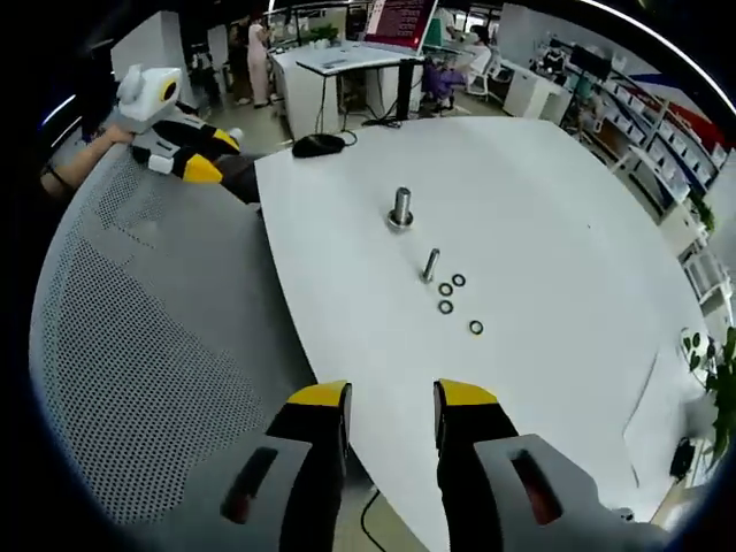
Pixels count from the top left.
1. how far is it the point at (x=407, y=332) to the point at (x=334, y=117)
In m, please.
Around 2.147 m.
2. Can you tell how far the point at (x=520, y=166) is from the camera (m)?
Around 0.475 m.
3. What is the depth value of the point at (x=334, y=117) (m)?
Around 1.798 m.
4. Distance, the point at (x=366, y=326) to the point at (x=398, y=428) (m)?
Around 0.123 m.
